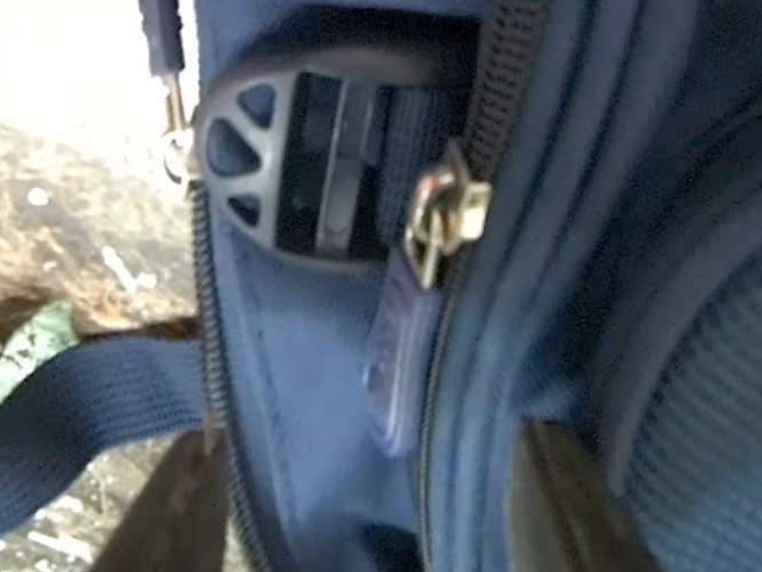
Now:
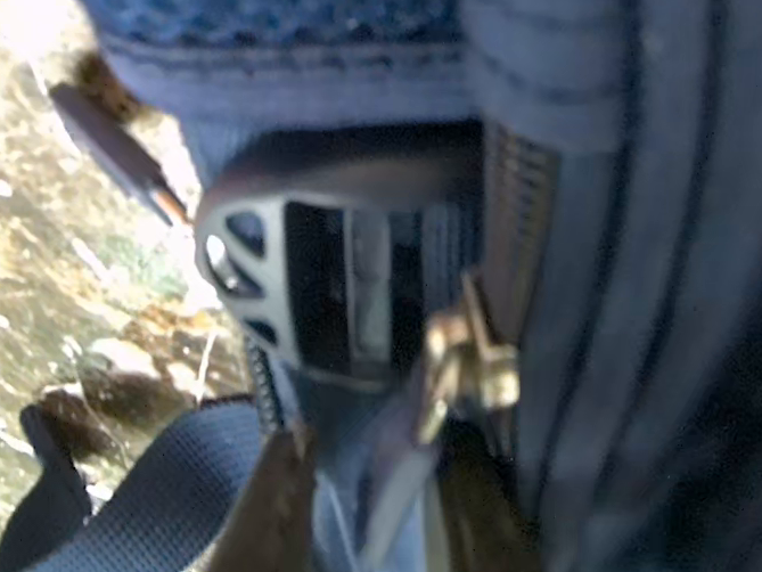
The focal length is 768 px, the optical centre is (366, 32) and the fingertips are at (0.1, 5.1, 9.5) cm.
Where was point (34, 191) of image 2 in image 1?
[73, 198]
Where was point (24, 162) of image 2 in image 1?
[71, 167]
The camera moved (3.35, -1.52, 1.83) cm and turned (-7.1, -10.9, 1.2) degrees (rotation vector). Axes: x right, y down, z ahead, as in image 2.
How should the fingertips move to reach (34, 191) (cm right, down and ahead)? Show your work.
In image 1: (73, 198)
Lens distortion: small
With the camera's turn undone = (73, 198) rotated by (7.1, 10.9, -1.2) degrees = (237, 99)
Parallax in x = 237 − 34 = 203 px
Pixels from centre = 237 − 366 = -129 px
Depth = (focal length × move right − pixels from centre × move ahead) ÷ parallax = (768 × 3.35 − (-129) × 1.83) ÷ 203 = (2572.8 − (-236.07)) ÷ 203 = 2808.87 ÷ 203 = 13.8 cm
Right of the camera ≈ -6.0 cm
Down from the camera ≈ 2.7 cm
From the fingertips = (right, down, depth) − fingertips = (-6.0, 2.7, 13.8) − (0.1, 5.1, 9.5) = (-6.1, -2.4, 4.3) cm
Would closing now pinch that exact spot? no
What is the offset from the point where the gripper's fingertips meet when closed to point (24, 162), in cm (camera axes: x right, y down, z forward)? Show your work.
In image 1: (71, 167)
Lens distortion: small
With the camera's turn undone = (71, 167) rotated by (7.1, 10.9, -1.2) degrees = (234, 70)
Parallax in x = 234 − 24 = 210 px
Pixels from centre = 234 − 366 = -132 px
Depth = (focal length × move right − pixels from centre × move ahead) ÷ parallax = (768 × 3.35 − (-132) × 1.83) ÷ 210 = (2572.8 − (-241.56)) ÷ 210 = 2814.36 ÷ 210 = 13.4 cm
Right of the camera ≈ -6.0 cm
Down from the camera ≈ 2.1 cm
From the fingertips = (right, down, depth) − fingertips = (-6.0, 2.1, 13.4) − (0.1, 5.1, 9.5) = (-6.1, -3.0, 3.9) cm
Would closing now pinch that exact spot? no
